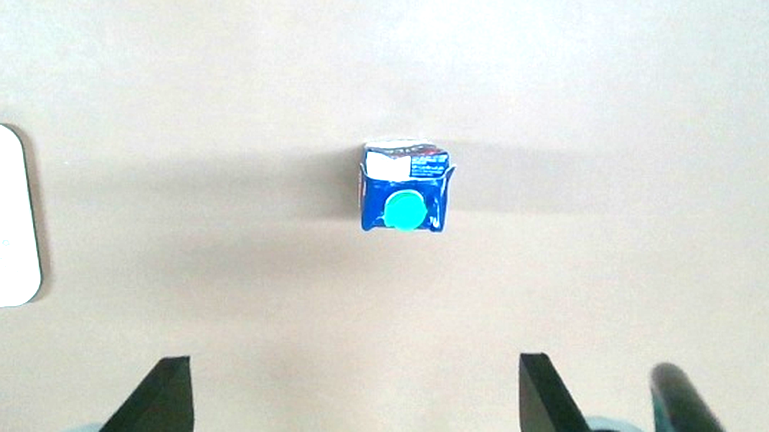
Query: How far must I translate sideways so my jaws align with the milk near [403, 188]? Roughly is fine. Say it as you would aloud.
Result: right by two centimetres
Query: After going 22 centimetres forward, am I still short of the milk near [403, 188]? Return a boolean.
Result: true
